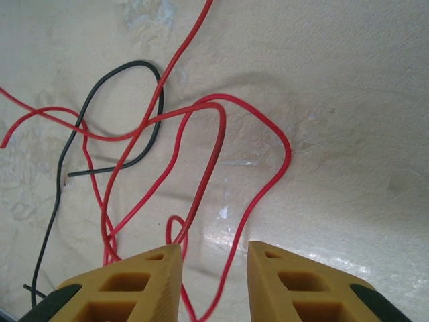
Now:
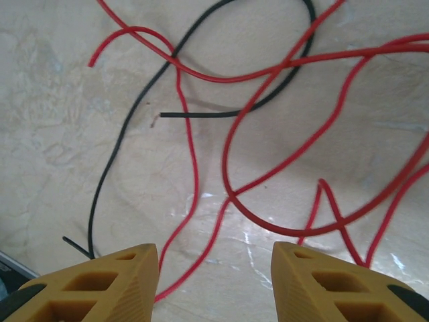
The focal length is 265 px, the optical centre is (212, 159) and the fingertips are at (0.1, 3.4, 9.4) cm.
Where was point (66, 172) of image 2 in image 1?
[27, 226]
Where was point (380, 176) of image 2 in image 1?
[232, 205]
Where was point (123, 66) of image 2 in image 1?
[53, 134]
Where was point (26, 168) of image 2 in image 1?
[1, 225]
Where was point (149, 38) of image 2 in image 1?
[57, 114]
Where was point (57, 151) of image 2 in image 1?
[19, 208]
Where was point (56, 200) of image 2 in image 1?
[24, 251]
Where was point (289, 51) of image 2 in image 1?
[145, 114]
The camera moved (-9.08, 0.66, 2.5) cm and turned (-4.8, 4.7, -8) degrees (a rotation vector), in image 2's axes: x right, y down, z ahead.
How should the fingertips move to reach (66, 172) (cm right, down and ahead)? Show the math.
Same point in image 1: (27, 226)
Lens distortion: small
Without the rotation = (27, 226) rotated by (4.8, -4.7, 8) degrees = (-11, 177)
Shift in x = -11 − 66 = -77 px
Pixels from centre = -11 − 212 = -223 px
Depth = (focal length × move right − pixels from centre × move ahead) / shift = (265 × (-9.08) − (-223) × 2.5) / (-77) = (-2406.2 − (-557.5)) / (-77) = -1848.7 / (-77) = 24.0 cm
Right of the camera ≈ -13.4 cm
Down from the camera ≈ 1.2 cm
From the fingertips = (right, down, depth) − fingertips = (-13.4, 1.2, 24.0) − (0.1, 3.4, 9.4) = (-13.5, -2.2, 14.6) cm
Is that point where the fingertips would close? no
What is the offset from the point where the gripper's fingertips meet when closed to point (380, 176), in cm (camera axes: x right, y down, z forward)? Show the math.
Same point in image 1: (232, 205)
Lens distortion: small
Without the rotation = (232, 205) rotated by (4.8, -4.7, 8) degrees = (205, 183)
Shift in x = 205 − 380 = -175 px
Pixels from centre = 205 − 212 = -7 px
Depth = (focal length × move right − pixels from centre × move ahead) / shift = (265 × (-9.08) − (-7) × 2.5) / (-175) = (-2406.2 − (-17.5)) / (-175) = -2388.7 / (-175) = 13.6 cm
Right of the camera = (x − centre x) × depth / focal length = (380 − 212) × 13.6 / 265 = 8.6 cm
Down from the camera = (y − centre y) × depth / focal length = (176 − 159) × 13.6 / 265 = 0.9 cm
From the fingertips = (right, down, depth) − fingertips = (8.6, 0.9, 13.6) − (0.1, 3.4, 9.4) = (8.5, -2.5, 4.2) cm
Is that point where the fingertips would close? no
